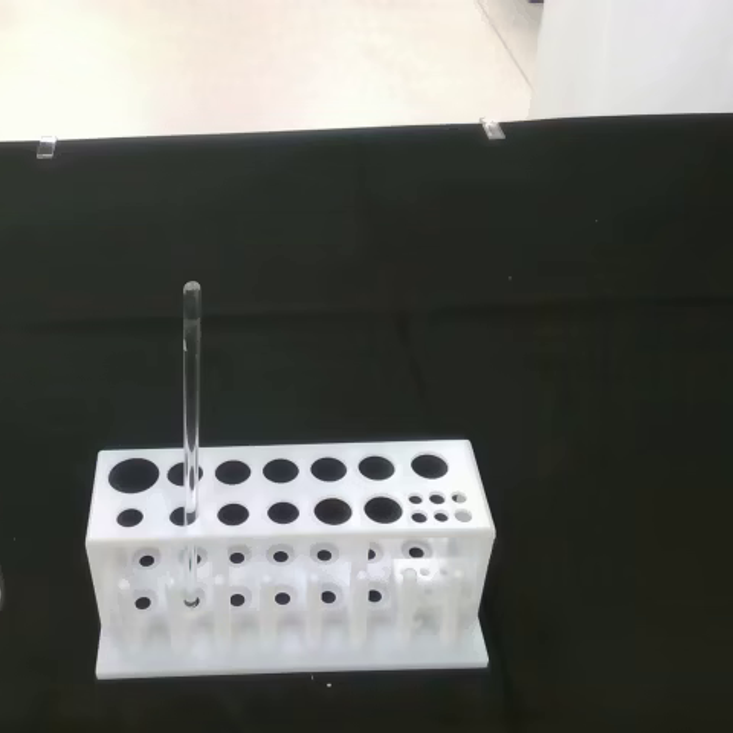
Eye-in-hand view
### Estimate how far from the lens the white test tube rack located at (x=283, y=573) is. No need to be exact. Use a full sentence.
Looking through the camera, the white test tube rack located at (x=283, y=573) is about 54 cm away.

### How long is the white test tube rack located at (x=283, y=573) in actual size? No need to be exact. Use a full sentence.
Lengthwise, the white test tube rack located at (x=283, y=573) comes in at around 23 cm.

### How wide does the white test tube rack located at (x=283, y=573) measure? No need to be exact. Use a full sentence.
In reality, the white test tube rack located at (x=283, y=573) is 13 cm wide.

